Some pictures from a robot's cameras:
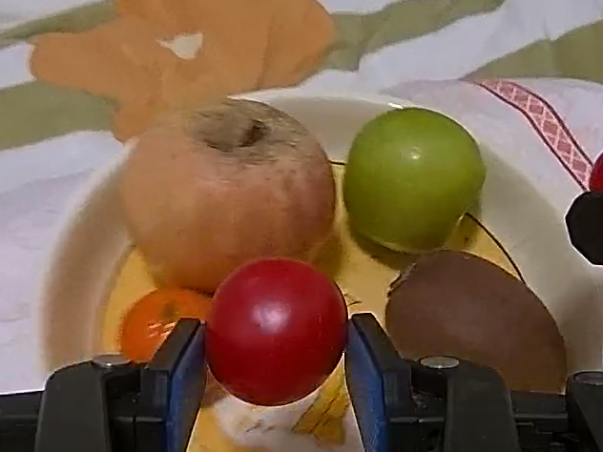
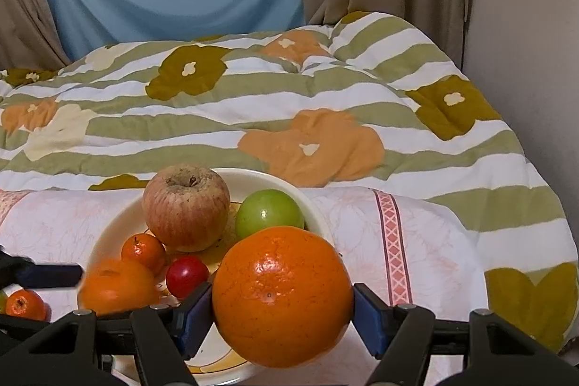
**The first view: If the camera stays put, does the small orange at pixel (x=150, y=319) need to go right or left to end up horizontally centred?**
right

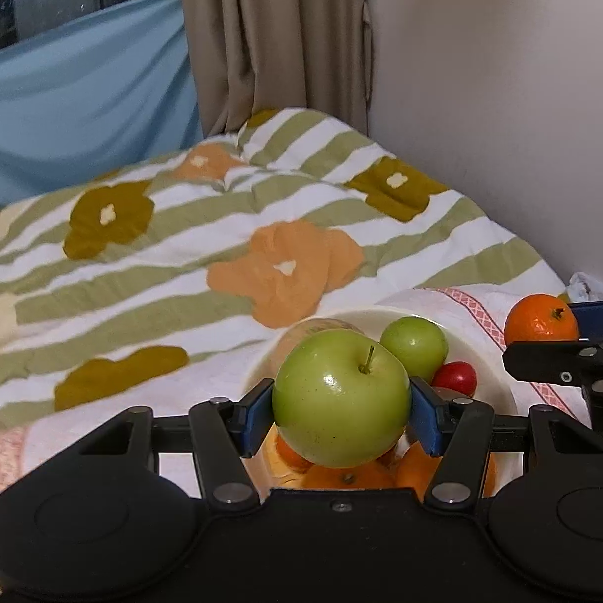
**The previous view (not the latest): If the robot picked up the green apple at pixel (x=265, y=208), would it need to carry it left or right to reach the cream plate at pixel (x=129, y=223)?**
left

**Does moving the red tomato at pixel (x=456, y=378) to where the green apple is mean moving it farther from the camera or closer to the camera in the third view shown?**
closer

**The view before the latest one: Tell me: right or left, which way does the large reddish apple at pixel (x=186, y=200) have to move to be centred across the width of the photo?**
right

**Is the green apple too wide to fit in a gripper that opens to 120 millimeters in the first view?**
nope

